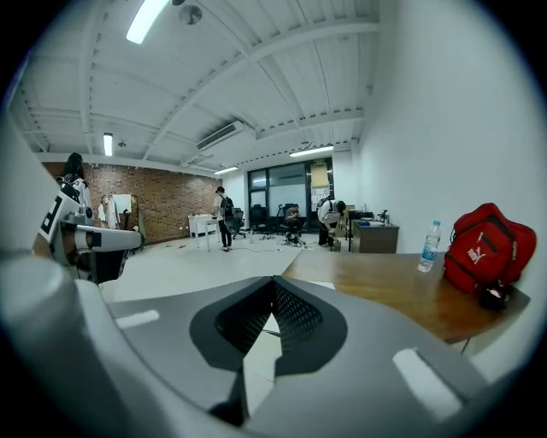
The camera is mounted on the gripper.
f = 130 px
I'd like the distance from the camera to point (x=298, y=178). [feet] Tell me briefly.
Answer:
Point (x=298, y=178) has a depth from the camera of 14.5 ft.
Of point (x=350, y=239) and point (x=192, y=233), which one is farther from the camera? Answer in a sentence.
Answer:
Of point (x=192, y=233) and point (x=350, y=239), the camera is farther from point (x=192, y=233).
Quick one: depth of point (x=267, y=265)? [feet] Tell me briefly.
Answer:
By my estimate, point (x=267, y=265) is 7.1 ft from the camera.
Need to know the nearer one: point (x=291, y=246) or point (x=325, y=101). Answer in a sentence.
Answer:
Between point (x=291, y=246) and point (x=325, y=101), the one more in the foreground is point (x=325, y=101).
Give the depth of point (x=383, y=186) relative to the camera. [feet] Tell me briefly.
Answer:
Point (x=383, y=186) sits 5.3 ft from the camera.
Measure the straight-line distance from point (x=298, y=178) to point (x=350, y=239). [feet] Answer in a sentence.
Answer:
Measured point to point, point (x=298, y=178) and point (x=350, y=239) are 9.2 ft apart.
